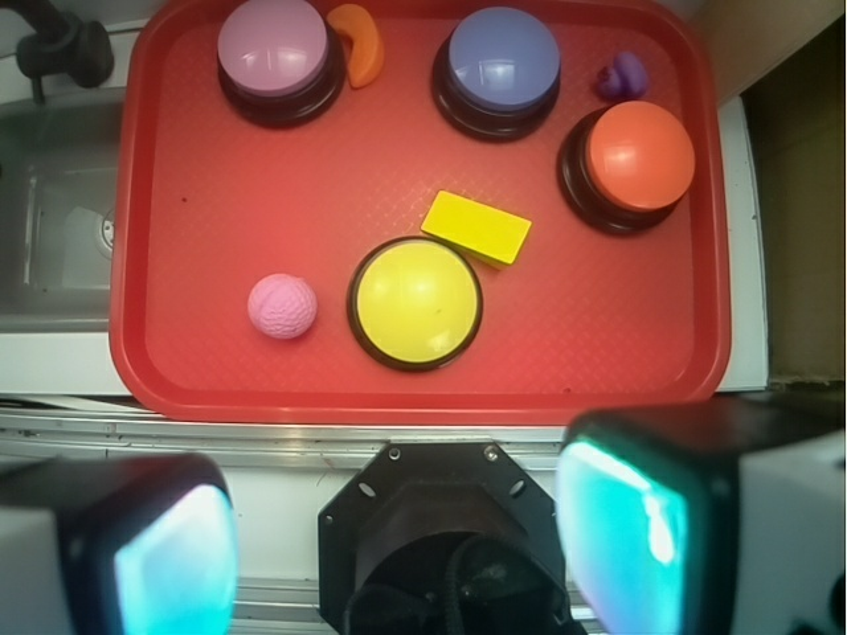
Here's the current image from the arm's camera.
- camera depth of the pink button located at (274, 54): 11 inches
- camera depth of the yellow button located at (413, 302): 10 inches
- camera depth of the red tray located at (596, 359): 12 inches
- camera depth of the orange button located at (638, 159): 10 inches
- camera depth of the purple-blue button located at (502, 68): 11 inches
